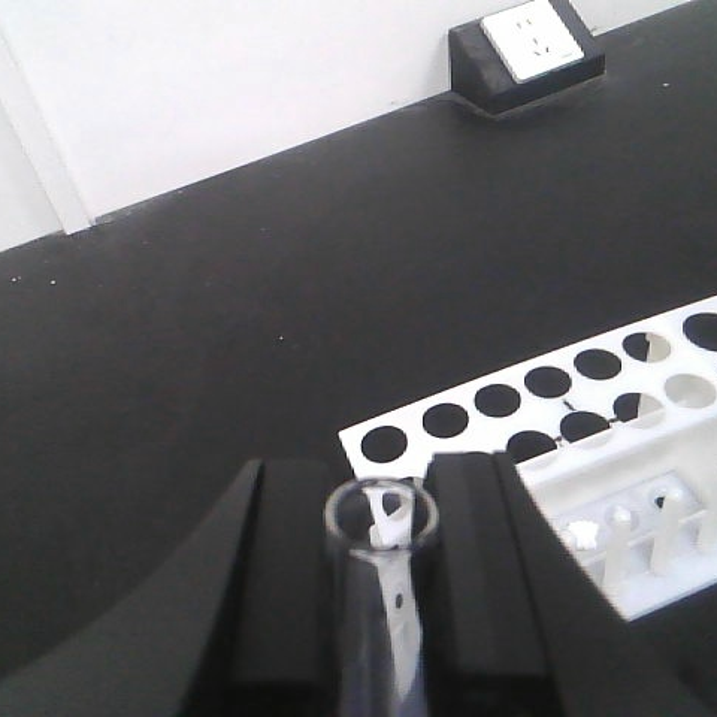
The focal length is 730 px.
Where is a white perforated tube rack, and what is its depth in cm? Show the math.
Position in the image: (586, 433)
Endpoints: (556, 349), (653, 610)
Apparent size = √((653 - 556)² + (610 - 349)²) = 278 px
Actual size ≈ 14.0 cm
Distance = focal length · actual size / apparent size = 730 · 14.0 / 278 = 36.8 cm
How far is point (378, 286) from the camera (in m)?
0.601
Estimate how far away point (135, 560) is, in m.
0.435
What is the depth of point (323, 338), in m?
0.561
